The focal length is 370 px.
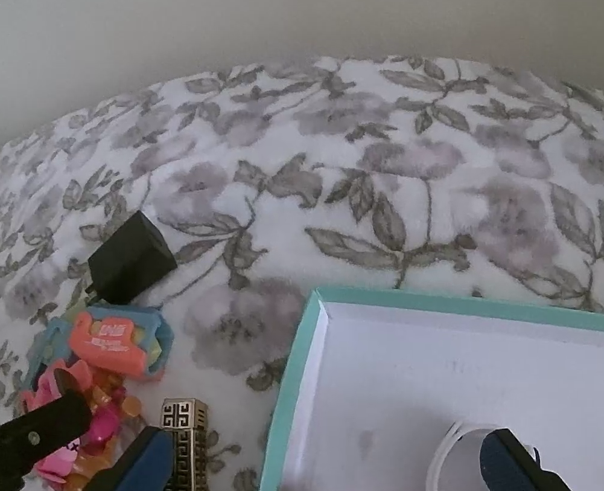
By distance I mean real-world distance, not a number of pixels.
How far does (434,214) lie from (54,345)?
10.25 inches

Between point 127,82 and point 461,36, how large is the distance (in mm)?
421

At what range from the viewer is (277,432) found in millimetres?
139

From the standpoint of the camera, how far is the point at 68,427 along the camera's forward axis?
0.404 feet

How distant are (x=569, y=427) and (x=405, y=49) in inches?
14.91

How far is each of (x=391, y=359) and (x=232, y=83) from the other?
319 mm

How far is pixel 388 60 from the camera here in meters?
0.328

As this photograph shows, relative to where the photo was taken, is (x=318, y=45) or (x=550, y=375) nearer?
(x=550, y=375)

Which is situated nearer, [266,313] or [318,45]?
[266,313]

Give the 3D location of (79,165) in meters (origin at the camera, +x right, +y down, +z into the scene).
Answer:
(-0.248, -0.101, 0.359)

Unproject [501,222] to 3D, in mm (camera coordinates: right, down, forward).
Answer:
(116, -18, 198)

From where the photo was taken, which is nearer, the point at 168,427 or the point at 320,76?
the point at 168,427

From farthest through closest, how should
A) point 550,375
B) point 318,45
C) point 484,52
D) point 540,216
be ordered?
point 318,45 → point 484,52 → point 540,216 → point 550,375

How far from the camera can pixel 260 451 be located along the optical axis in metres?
0.161

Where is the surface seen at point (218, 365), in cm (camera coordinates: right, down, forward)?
(-4.6, 6.4, 19.2)

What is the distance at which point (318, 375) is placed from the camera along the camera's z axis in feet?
0.569

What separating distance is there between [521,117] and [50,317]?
40.9 cm

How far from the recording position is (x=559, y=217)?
0.191m

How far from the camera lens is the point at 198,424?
0.166m

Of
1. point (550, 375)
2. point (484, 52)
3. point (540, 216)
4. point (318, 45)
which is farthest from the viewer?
point (318, 45)

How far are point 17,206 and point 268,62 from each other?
1.121ft

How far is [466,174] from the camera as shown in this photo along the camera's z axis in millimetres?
227

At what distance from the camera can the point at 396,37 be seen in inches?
13.74
